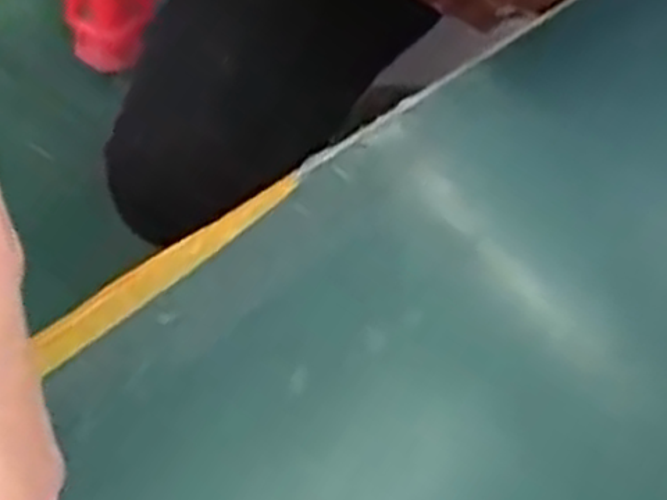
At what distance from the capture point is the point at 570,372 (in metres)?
0.499

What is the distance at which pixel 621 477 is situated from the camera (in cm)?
47.2

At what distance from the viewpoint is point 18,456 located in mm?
293

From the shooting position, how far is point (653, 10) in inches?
23.87

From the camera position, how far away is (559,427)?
48.7cm

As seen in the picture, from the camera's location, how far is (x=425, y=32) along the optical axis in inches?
34.67

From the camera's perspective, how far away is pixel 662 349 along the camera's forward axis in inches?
19.31

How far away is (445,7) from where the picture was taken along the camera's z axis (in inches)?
33.41
